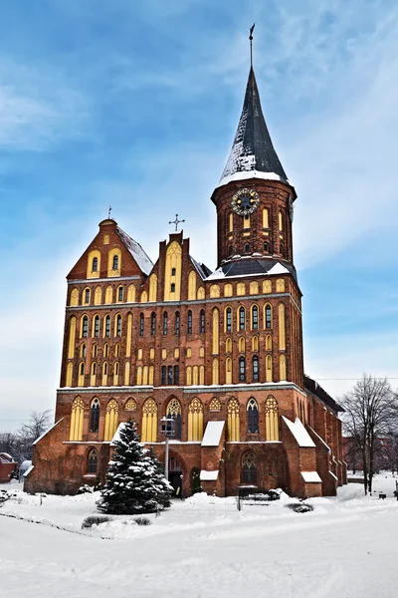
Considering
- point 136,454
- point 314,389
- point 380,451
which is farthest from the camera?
point 380,451

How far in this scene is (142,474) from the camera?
27844 millimetres

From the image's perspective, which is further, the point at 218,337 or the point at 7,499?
the point at 218,337

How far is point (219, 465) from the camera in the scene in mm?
37719

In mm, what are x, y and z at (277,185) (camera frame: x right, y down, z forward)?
(6145, -8885, 46344)

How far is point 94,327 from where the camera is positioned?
44844 millimetres

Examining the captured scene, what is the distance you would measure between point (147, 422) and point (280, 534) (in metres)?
21.9

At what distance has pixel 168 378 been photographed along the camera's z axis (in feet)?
139

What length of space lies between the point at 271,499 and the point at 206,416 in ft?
25.3

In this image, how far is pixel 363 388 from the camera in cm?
5106

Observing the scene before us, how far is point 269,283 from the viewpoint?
41.9 m

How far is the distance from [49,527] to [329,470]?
23.0 meters

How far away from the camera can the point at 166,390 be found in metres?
41.8

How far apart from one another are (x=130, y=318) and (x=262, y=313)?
393 inches

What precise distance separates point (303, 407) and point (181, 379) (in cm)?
932

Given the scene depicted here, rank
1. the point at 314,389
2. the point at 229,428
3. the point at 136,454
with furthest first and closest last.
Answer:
the point at 314,389 → the point at 229,428 → the point at 136,454

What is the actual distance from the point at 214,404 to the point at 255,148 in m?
21.2

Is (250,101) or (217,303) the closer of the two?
(217,303)

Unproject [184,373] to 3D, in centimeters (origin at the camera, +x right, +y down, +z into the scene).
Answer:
(-103, 528, 4194)

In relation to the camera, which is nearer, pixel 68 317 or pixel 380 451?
pixel 68 317

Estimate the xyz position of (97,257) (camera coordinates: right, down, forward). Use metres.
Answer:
(-8.02, -3.25, 46.34)

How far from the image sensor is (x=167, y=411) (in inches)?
1636

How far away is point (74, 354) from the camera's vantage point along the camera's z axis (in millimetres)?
44812
